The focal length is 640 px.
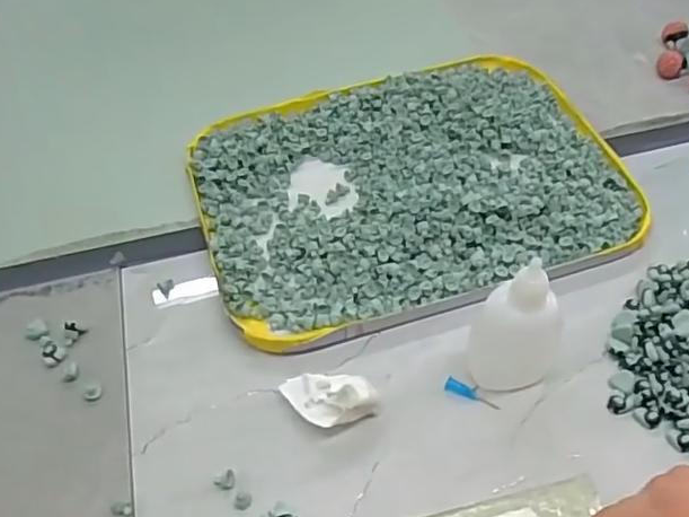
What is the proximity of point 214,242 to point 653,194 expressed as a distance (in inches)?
11.44

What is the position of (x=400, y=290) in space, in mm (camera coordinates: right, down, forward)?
(33, 19, 374)

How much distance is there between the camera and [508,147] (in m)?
0.448

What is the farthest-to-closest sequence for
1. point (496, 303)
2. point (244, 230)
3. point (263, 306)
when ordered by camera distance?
point (244, 230) → point (263, 306) → point (496, 303)

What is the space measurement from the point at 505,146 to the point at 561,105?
0.213ft

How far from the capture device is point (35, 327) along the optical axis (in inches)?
14.84

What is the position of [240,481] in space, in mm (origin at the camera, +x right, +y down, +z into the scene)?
(-51, 110, 318)

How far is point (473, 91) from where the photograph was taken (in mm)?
471

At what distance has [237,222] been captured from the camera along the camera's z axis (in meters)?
0.418

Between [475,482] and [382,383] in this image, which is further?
[382,383]

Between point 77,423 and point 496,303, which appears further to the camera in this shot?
point 77,423

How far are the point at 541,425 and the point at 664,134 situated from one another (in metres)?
0.253

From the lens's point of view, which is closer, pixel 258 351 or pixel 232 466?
pixel 232 466

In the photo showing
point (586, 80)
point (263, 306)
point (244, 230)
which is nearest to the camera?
point (263, 306)

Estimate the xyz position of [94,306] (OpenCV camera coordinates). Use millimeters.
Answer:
(-151, 29, 387)

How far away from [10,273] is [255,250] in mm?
158

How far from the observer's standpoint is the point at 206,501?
0.312 m

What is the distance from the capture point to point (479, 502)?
30.6 centimetres

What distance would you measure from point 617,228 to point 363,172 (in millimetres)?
167

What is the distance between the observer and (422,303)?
14.49 inches

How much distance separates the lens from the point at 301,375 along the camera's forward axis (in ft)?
1.142

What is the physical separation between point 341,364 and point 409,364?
1.51 inches

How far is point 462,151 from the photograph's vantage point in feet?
1.438
